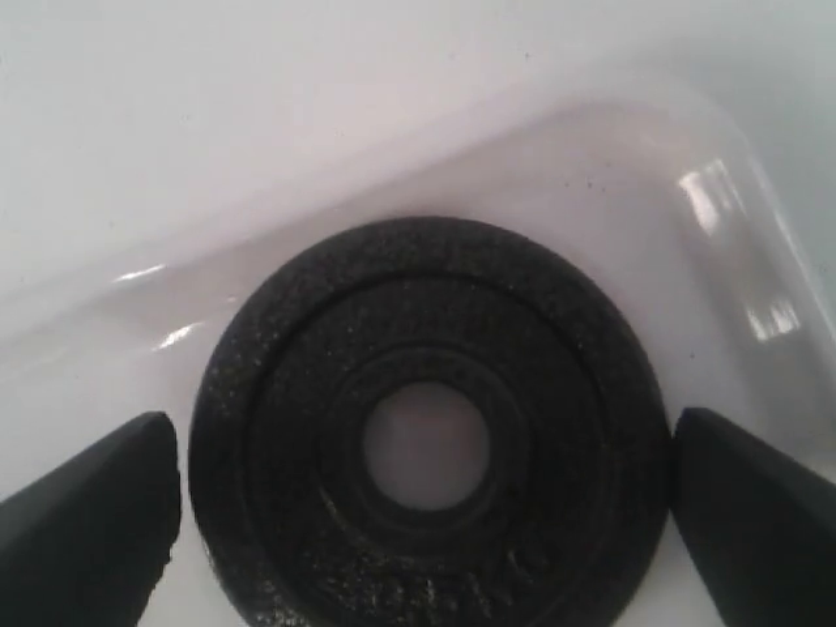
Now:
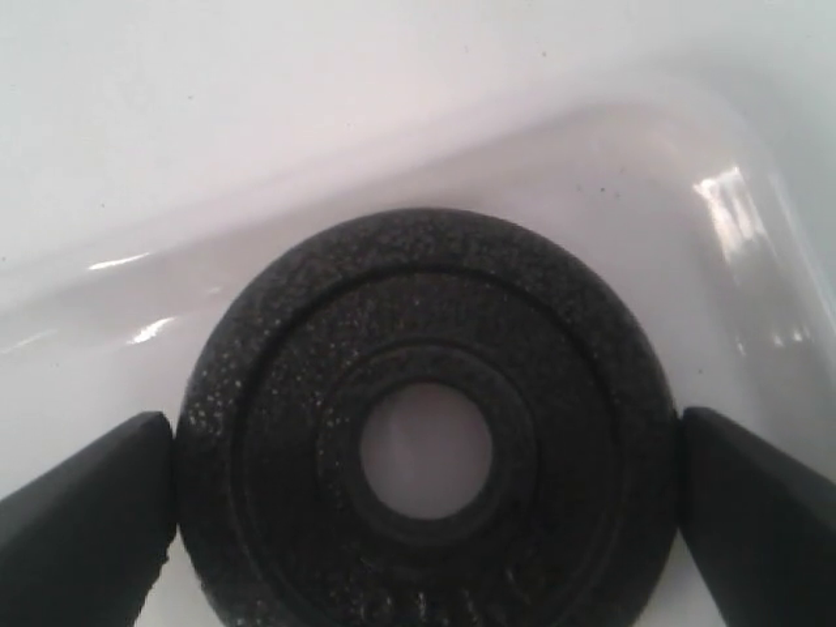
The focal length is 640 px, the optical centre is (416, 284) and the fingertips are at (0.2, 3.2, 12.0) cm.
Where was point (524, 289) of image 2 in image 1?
[508, 288]
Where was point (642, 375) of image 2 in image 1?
[626, 362]
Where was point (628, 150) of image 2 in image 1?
[614, 147]
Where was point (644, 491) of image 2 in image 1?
[639, 472]
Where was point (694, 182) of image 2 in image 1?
[679, 176]
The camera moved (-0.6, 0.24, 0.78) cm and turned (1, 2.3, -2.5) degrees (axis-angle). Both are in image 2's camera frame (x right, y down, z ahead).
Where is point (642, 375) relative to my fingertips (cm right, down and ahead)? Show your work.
Same point in image 1: (626, 362)
Lens distortion: small
Corrected for the turn = (626, 362) rotated by (-1, -2.3, 2.5) degrees = (595, 381)
Shift in x = 595 - 642 = -47 px
Pixels from centre = 595 - 416 = 179 px
Depth = (focal length · move right - pixels from centre · move ahead) / shift = (640 · (-0.6) - 179 · 0.78) / (-47) = (-384 - 139.62) / (-47) = -523.62 / (-47) = 11.1 cm
Right of the camera = (x - centre x) · depth / focal length = (642 - 416) · 11.1 / 640 = 3.9 cm
Down from the camera = (y - centre y) · depth / focal length = (375 - 284) · 11.1 / 640 = 1.6 cm
From the fingertips = (right, down, depth) - fingertips = (3.9, 1.6, 11.1) - (0.2, 3.2, 12.0) = (3.7, -1.6, -0.9) cm
Is that point where the fingertips would close? no
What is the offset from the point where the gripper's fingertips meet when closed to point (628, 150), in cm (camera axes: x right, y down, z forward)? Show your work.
Same point in image 1: (614, 147)
Lens distortion: small
Corrected for the turn = (614, 147) rotated by (-1, -2.3, 2.5) degrees = (591, 168)
Shift in x = 591 - 628 = -37 px
Pixels from centre = 591 - 416 = 175 px
Depth = (focal length · move right - pixels from centre · move ahead) / shift = (640 · (-0.6) - 175 · 0.78) / (-37) = (-384 - 136.5) / (-37) = -520.5 / (-37) = 14.1 cm
Right of the camera = (x - centre x) · depth / focal length = (628 - 416) · 14.1 / 640 = 4.7 cm
Down from the camera = (y - centre y) · depth / focal length = (150 - 284) · 14.1 / 640 = -3.0 cm
From the fingertips = (right, down, depth) - fingertips = (4.7, -3.0, 14.1) - (0.2, 3.2, 12.0) = (4.5, -6.2, 2.1) cm
Is that point where the fingertips would close? no
